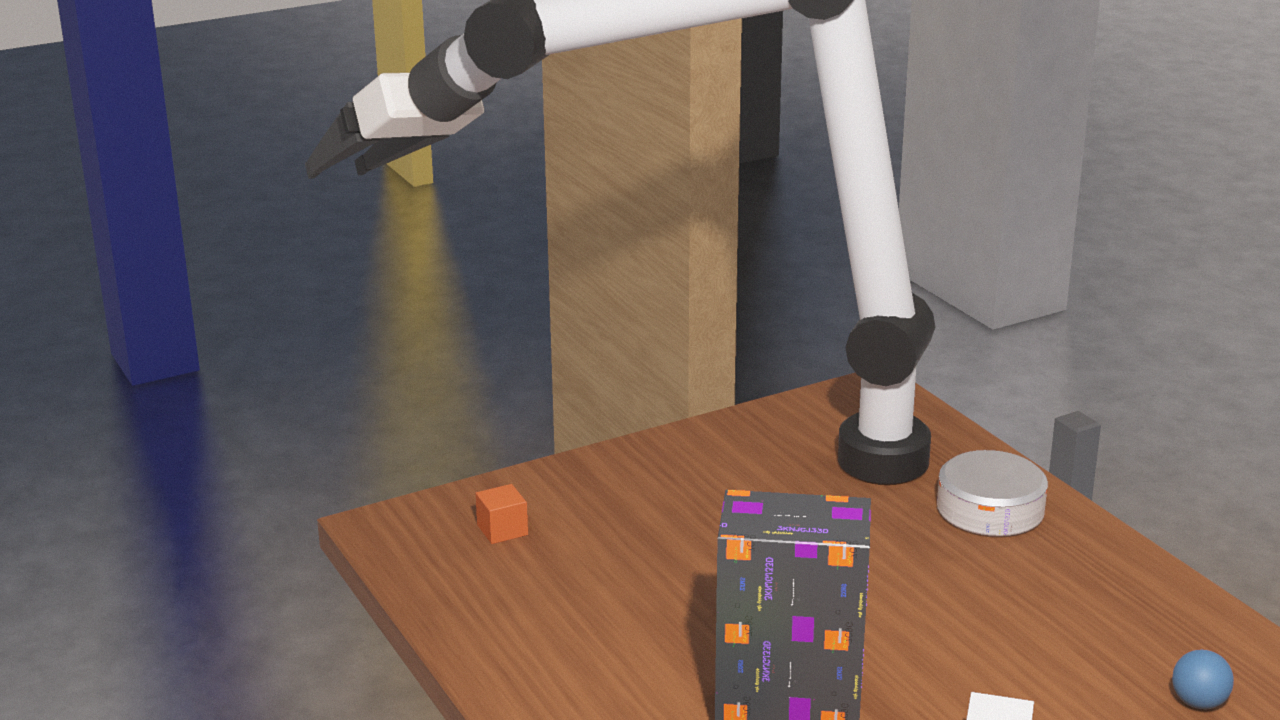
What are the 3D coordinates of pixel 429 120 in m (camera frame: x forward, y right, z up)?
(1.491, -0.172, 0.195)

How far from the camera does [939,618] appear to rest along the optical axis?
4.392ft

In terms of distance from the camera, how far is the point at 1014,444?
10.409ft

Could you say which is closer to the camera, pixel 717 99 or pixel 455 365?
pixel 717 99

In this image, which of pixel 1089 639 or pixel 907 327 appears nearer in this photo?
pixel 1089 639

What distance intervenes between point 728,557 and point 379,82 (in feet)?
1.761

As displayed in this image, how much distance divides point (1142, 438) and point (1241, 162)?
146.2 cm

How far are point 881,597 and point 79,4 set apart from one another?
2.177 metres

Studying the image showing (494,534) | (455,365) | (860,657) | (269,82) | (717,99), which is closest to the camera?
(860,657)

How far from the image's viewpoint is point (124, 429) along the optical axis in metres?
3.243

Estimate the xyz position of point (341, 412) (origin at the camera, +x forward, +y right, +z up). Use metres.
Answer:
(3.294, -0.538, -0.095)

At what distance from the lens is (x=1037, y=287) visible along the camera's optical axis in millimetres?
3585

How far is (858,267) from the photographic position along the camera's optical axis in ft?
4.751

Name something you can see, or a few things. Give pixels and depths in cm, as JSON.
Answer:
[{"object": "box", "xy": [791, 606], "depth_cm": 115.7}, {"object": "block", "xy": [501, 513], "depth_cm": 142.4}]

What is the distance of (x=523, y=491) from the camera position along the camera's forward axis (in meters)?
1.504

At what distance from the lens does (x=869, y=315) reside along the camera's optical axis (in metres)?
1.461

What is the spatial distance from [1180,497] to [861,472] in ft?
5.471

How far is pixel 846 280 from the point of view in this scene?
379.3 centimetres
